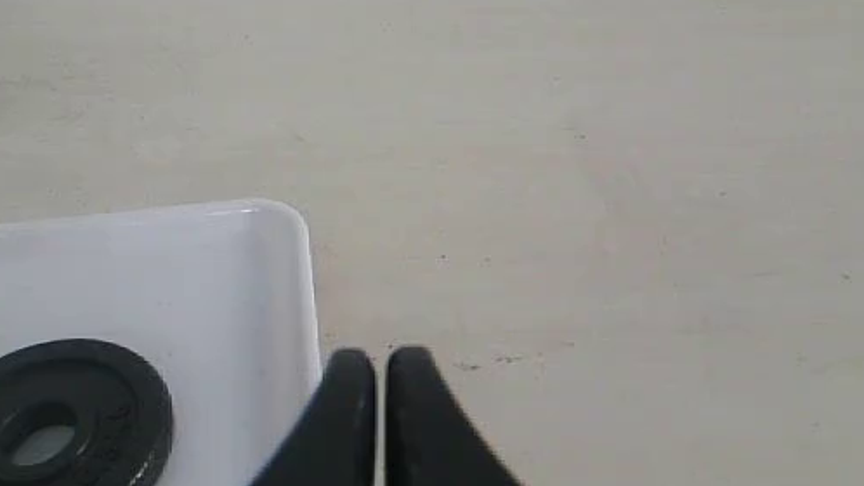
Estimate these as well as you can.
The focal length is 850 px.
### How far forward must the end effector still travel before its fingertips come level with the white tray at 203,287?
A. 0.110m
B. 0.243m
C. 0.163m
B. 0.243m

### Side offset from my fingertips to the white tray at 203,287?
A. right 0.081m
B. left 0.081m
B. left 0.081m

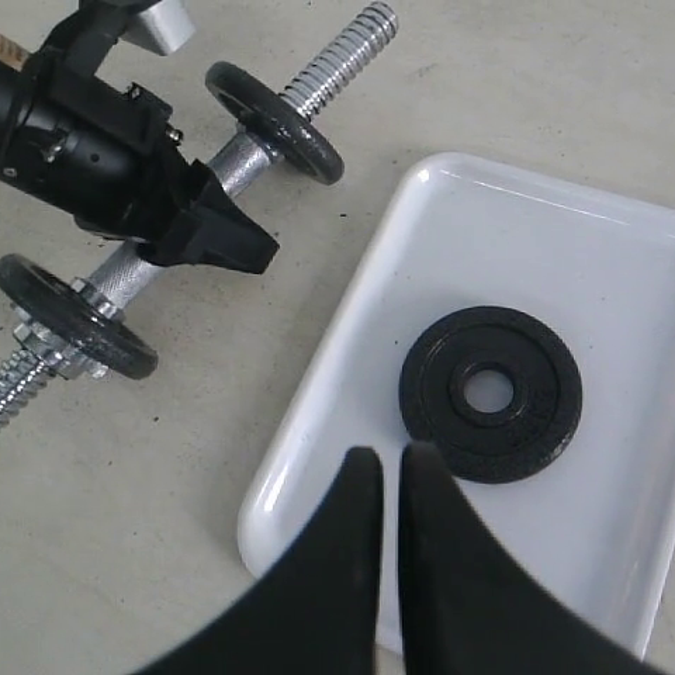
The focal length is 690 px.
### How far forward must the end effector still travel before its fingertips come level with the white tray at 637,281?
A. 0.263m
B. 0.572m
A. 0.263m

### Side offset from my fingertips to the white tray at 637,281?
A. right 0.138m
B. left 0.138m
A. right 0.138m

